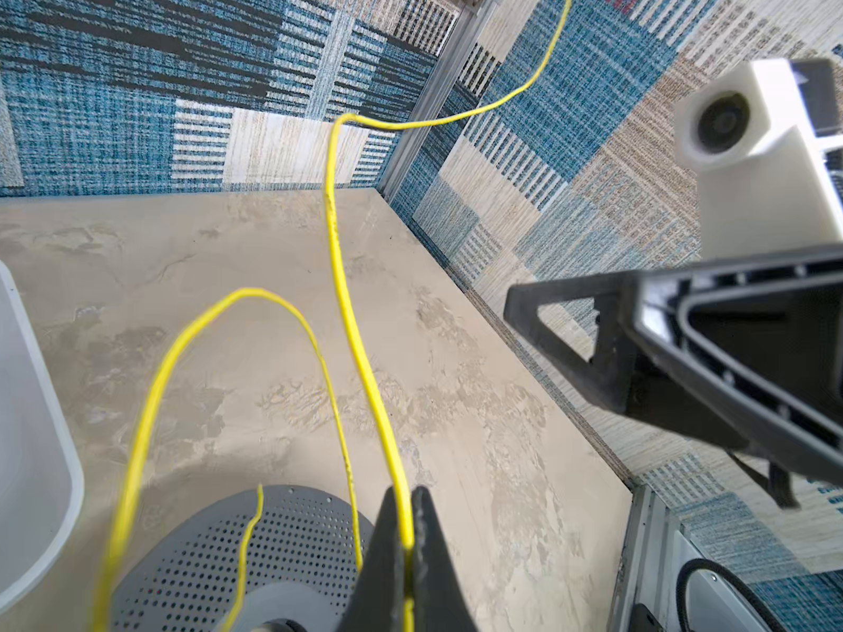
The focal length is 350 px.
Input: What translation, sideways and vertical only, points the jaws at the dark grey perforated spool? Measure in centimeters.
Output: 13.4 centimeters left; 14.4 centimeters down
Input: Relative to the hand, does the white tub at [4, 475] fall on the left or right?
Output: Left
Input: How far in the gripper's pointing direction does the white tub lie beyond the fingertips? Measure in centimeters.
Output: About 10.7 centimeters
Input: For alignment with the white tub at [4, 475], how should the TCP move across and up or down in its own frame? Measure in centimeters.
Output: 27.2 centimeters left; 11.6 centimeters down
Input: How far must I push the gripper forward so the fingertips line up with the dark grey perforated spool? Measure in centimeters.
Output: About 5.3 centimeters
